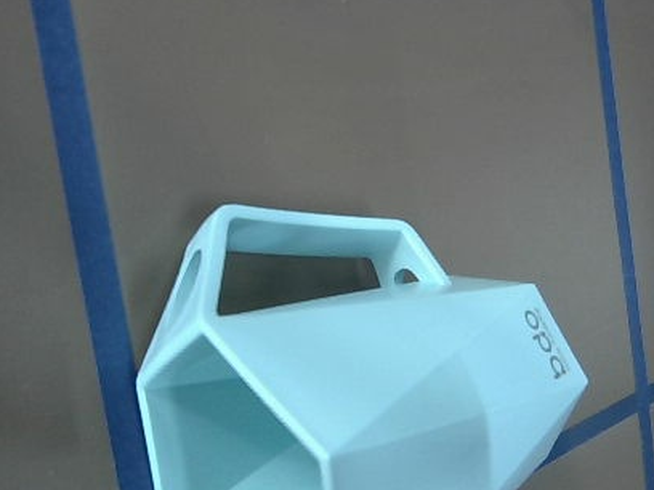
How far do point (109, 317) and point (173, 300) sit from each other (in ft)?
0.06

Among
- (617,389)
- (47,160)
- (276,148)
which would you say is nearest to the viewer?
(47,160)

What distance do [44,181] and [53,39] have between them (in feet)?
0.12

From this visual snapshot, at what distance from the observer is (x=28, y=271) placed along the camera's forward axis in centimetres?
18.5

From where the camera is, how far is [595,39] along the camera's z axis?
0.33 meters

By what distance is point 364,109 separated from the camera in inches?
9.83

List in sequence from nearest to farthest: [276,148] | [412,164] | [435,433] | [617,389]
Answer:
[435,433], [276,148], [412,164], [617,389]

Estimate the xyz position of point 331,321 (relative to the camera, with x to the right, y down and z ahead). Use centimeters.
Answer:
(0.1, 1.8, 17.5)

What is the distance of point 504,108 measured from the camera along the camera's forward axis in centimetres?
29.2

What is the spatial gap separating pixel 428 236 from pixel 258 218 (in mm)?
84

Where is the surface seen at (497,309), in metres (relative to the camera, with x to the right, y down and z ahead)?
(0.047, 0.018, 0.204)

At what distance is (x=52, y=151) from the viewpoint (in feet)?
0.62

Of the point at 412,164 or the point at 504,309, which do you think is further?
the point at 412,164

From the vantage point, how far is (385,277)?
23.9 centimetres

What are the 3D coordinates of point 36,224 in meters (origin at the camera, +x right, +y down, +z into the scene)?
(-0.071, -0.005, 0.186)

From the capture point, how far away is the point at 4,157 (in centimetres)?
18.2

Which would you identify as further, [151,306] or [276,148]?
[276,148]

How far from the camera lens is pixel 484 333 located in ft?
0.64

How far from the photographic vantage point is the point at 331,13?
242 mm

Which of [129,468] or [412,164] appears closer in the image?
[129,468]

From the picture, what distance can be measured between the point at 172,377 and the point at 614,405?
0.23m

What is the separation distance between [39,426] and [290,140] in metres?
0.11

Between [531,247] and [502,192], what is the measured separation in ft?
0.09
